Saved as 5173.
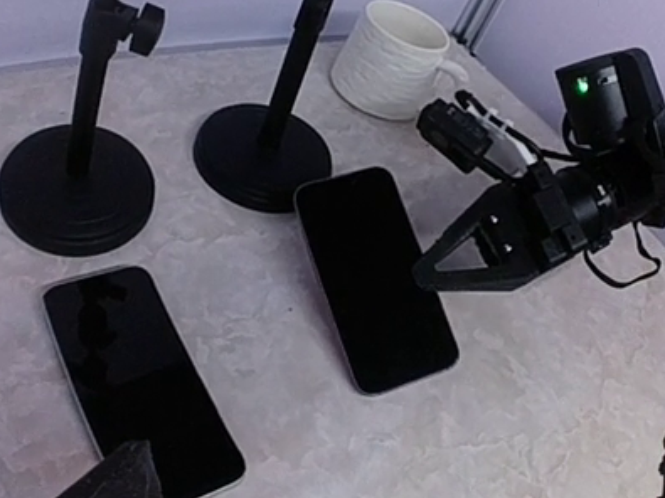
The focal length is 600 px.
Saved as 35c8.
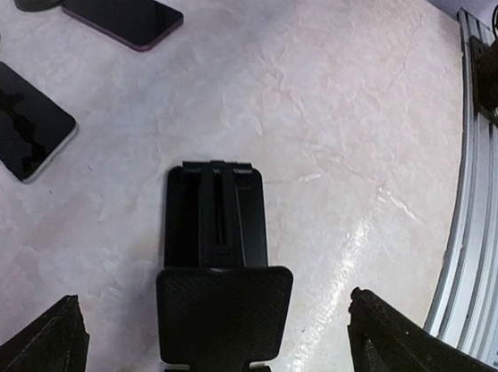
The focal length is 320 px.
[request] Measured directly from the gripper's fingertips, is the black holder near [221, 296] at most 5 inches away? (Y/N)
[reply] Y
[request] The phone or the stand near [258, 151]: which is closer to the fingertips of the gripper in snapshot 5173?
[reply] phone
